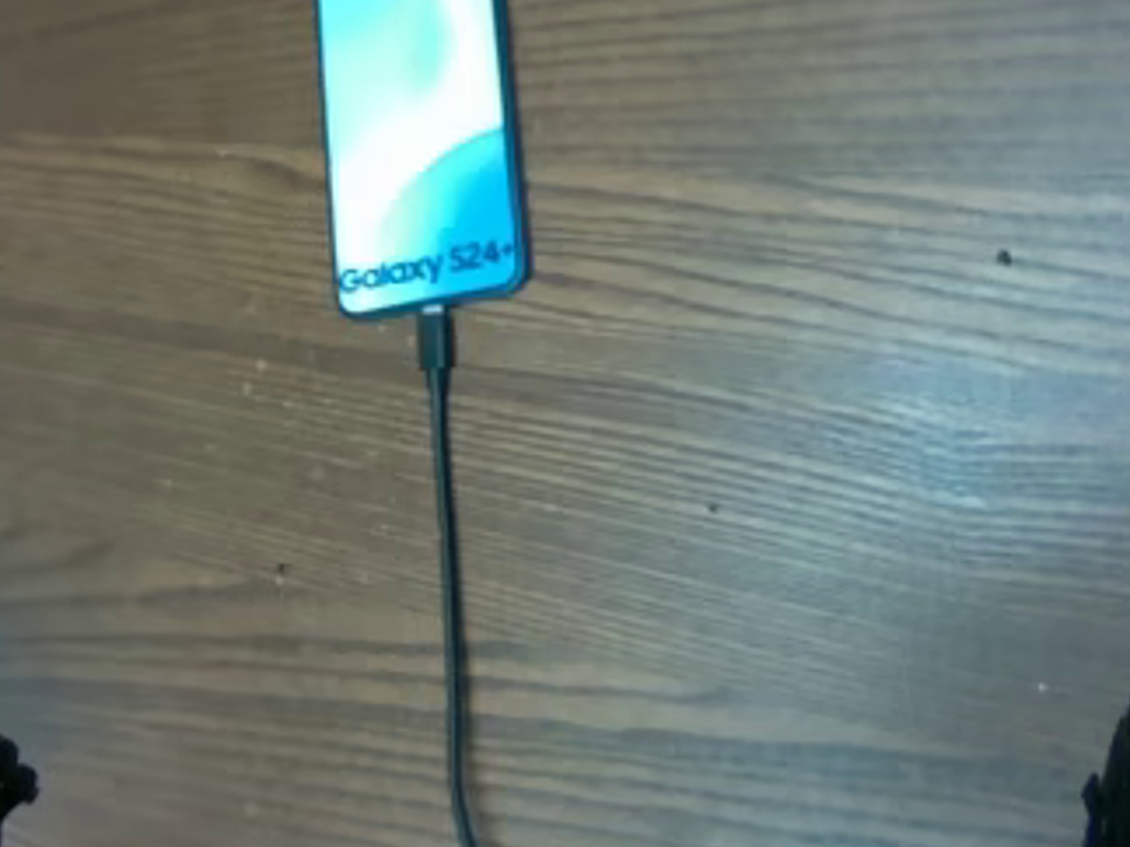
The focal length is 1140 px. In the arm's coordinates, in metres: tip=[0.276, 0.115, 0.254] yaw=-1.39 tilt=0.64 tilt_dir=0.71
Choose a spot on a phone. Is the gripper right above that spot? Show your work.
Phone: pixel (411, 19)
Where the gripper would land: (873, 559)
Gap right in the image ≈ -0.157 m
Gap up in the image ≈ 0.190 m
Image right, in the arm's axes = (cos(yaw), sin(yaw)) = (cos(-1.39), sin(-1.39)) = (0.180, -0.984)
Image up, in the arm's axes = (-sin(yaw), cos(yaw)) = (0.984, 0.180)
Move = gap right * image right + gap up * image up = -0.157 * (0.180, -0.984) + 0.190 * (0.984, 0.180) = (0.159, 0.189) m
Target = tip + move = (0.276, 0.115) + (0.159, 0.189) = (0.435, 0.304) m
Distance to move = sqrt(0.159^2 + 0.189^2) = 0.247 m
Lined up (within 0.02 m)? 0.247 >= 0.02, so no
